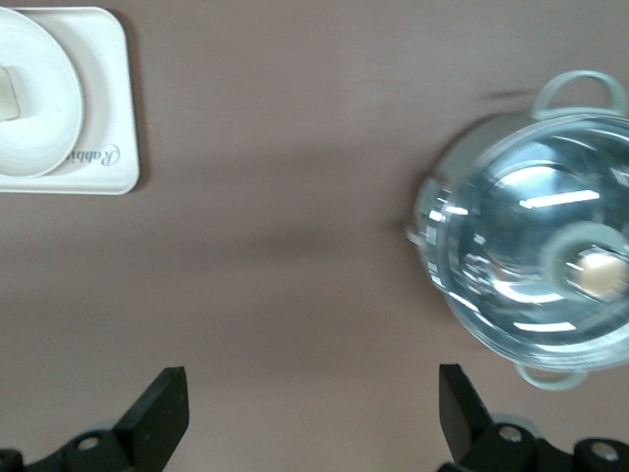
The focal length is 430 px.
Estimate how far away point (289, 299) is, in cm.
56.5
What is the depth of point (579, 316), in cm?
44.7
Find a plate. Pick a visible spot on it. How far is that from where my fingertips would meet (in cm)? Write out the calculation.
Where the fingertips would meet: pixel (313, 373), depth ≈ 16.4 cm
Plate: pixel (28, 146), depth ≈ 53.9 cm
Forward = object depth - fingertip depth = 53.9 - 16.4 = 37.5 cm
Right of the fingertips ≈ -38.9 cm
Down from the fingertips ≈ -15.0 cm
Straight-line distance = sqrt(forward^2 + right^2 + down^2) = sqrt(37.5^2 + (-38.9)^2 + (-15.0)^2) = 56.1 cm
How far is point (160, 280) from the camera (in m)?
0.57
